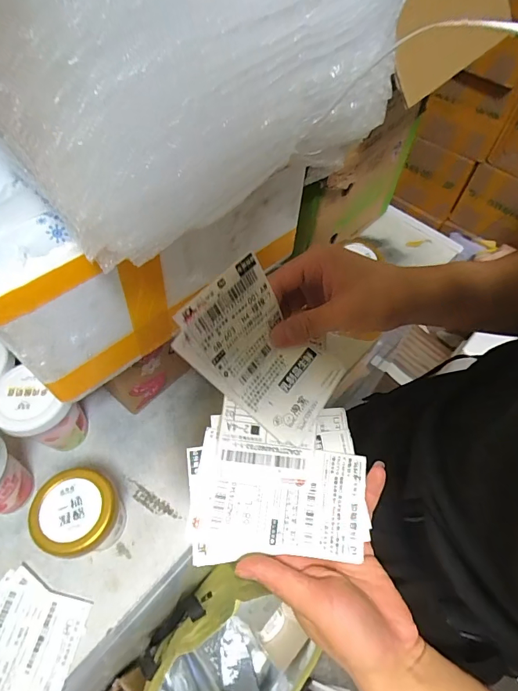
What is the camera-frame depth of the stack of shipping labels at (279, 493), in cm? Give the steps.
Edges: (188, 471), (366, 471)
True span across the line of sight ≈ 13.5 cm
Span in the image = 366 - 188 = 178 px
Focal length ≈ 400 px
Depth = focal length × true span / span in the image = 400 × 13.5 / 178 = 30.3 cm
